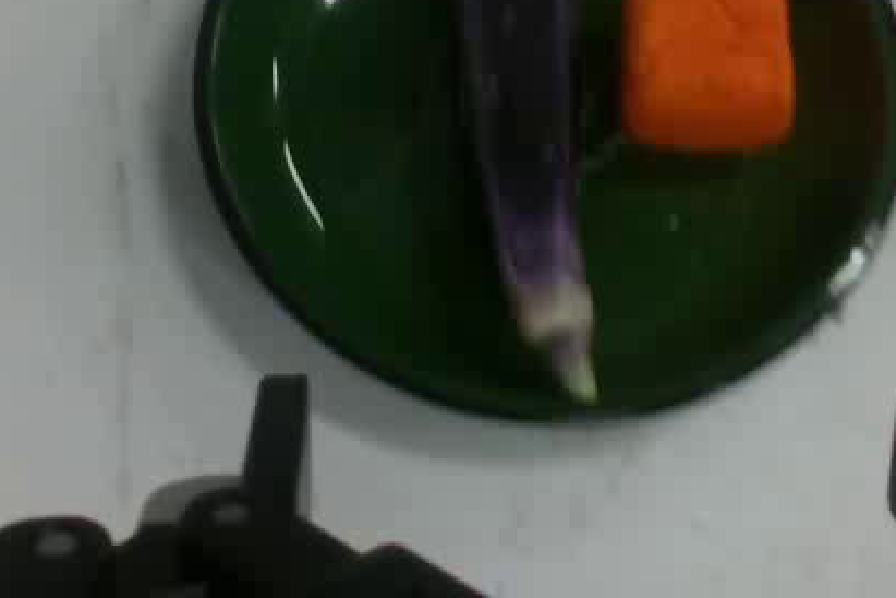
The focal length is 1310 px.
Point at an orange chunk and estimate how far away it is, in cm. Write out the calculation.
Location: (709, 42)
Endpoints: (624, 44), (792, 44)
Size in the image = 792 − 624 = 168 px
True size ≈ 4.9 cm
Depth = focal length × true size ÷ size in the image = 1310 × 4.9 ÷ 168 = 38.2 cm
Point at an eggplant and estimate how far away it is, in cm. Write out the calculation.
Location: (524, 92)
Endpoints: (472, 112), (576, 106)
Size in the image = √((576 − 472)² + (112 − 106)²) = 104 px
True size ≈ 3.2 cm
Depth = focal length × true size ÷ size in the image = 1310 × 3.2 ÷ 104 = 40.3 cm
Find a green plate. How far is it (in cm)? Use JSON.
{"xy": [315, 182], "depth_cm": 42.7}
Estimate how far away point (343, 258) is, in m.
0.415
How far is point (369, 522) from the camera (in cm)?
39.4
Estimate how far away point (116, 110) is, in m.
0.445
